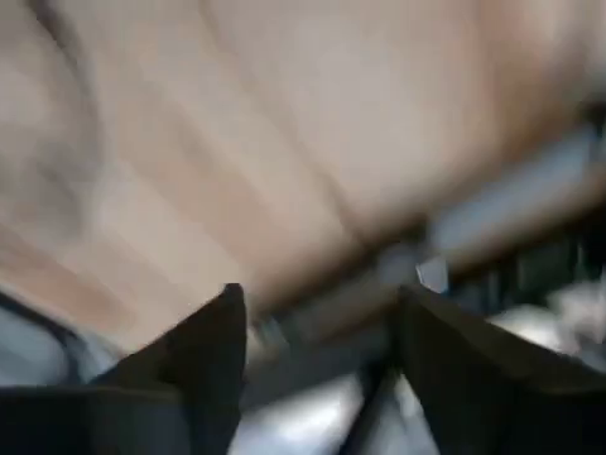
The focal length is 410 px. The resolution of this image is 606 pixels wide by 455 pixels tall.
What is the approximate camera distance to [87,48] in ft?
0.574

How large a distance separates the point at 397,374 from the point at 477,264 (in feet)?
0.308

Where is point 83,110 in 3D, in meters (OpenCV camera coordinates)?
(-0.106, -0.056, 0.192)

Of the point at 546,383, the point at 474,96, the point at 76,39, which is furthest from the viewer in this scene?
the point at 474,96

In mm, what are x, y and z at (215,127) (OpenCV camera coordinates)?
(-45, -51, 206)

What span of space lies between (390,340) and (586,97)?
18.6 cm

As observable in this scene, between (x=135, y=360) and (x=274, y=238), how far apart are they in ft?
0.649

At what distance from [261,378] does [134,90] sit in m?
0.251

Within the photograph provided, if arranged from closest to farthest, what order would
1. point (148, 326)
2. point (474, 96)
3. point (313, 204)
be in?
point (474, 96)
point (313, 204)
point (148, 326)

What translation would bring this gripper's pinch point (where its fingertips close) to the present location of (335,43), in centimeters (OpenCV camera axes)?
(0.9, -10.3, 7.9)

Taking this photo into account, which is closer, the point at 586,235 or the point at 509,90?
the point at 509,90

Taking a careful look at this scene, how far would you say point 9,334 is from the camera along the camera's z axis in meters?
0.289

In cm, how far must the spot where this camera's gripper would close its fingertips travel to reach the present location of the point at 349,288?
19.4

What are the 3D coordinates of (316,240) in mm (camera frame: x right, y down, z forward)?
(8, 9, 267)

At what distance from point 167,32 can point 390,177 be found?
0.458 ft

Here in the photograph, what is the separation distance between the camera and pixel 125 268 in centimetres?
26.2

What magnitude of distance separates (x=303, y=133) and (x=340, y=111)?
0.071 feet

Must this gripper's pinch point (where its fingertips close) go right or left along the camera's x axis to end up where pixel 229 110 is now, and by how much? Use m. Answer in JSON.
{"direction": "left", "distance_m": 0.043}

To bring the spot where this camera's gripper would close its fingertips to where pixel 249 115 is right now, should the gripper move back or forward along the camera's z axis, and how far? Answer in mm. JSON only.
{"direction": "forward", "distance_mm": 96}

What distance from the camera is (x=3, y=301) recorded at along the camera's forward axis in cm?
26.8

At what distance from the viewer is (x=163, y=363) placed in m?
0.062

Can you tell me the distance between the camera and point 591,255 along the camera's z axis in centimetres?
27.2

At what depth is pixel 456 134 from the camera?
0.746 ft

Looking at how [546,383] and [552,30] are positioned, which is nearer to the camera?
[546,383]

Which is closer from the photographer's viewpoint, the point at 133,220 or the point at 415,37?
the point at 415,37

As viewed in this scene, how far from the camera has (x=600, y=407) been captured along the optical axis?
45 mm

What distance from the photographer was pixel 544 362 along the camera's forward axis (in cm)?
6.5
